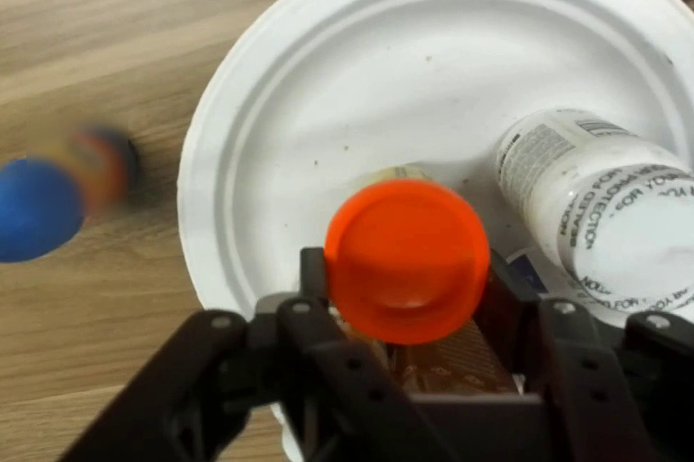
Estimate how far from the lens the lid at pixel (x=405, y=242) is. Report lengths in inches.
6.0 inches
Tell me how wide the lid at pixel (x=405, y=242) is. Report lengths in inches.
1.8 inches
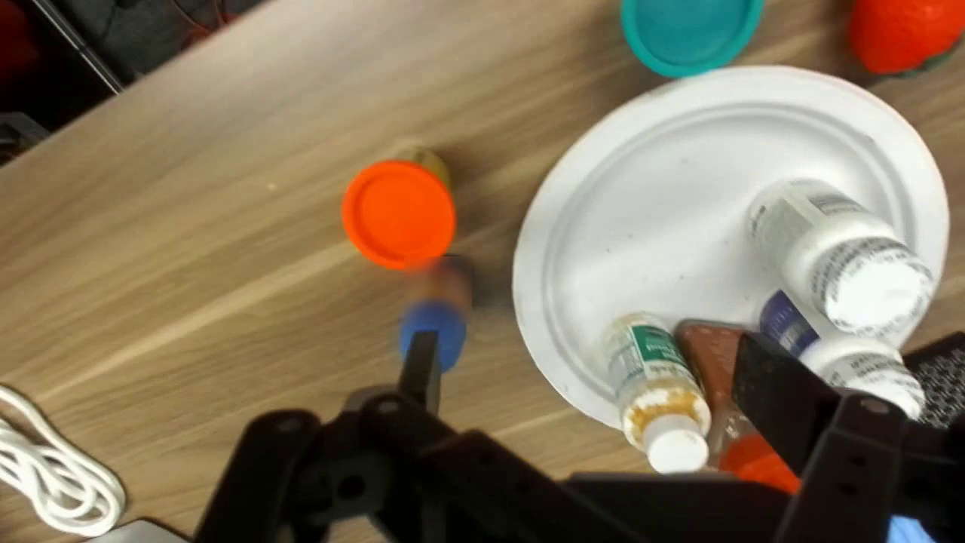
Estimate how far from the lens the white plate at pixel (x=635, y=246) is. Report lengths in inches.
12.1 inches
Tell me how wide the white bottle at pixel (x=853, y=272) is. Report lengths in inches.
1.8 inches
